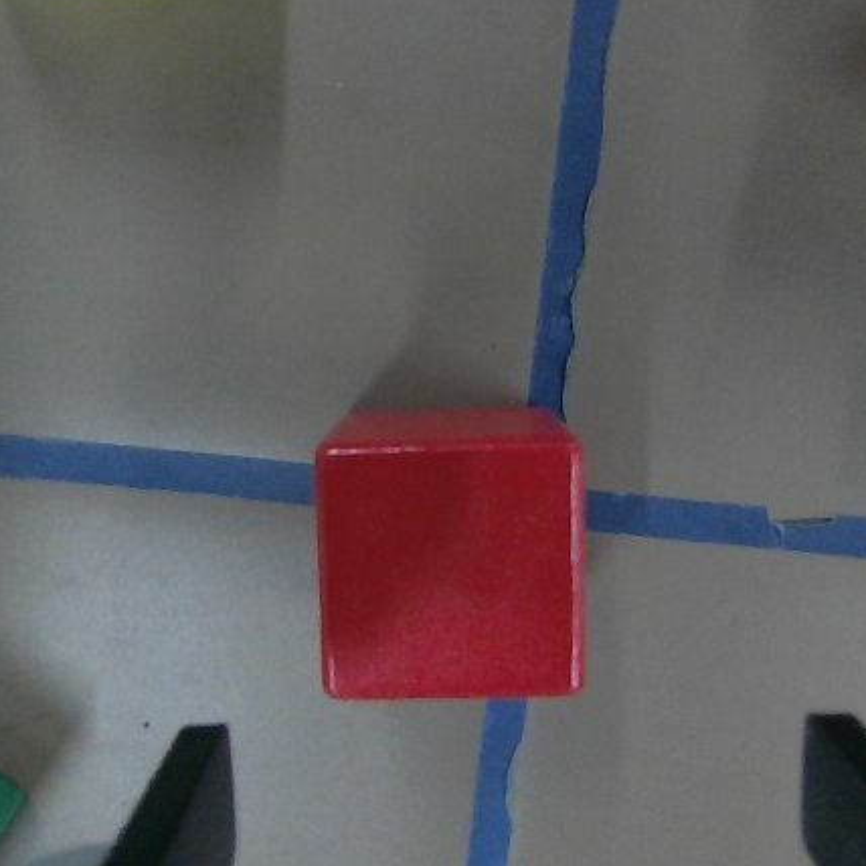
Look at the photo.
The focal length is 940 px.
1. Do you know how far the fingertips are from the red block at pixel (452, 553)? Use centimetres. Format: JSON
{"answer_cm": 3.4}
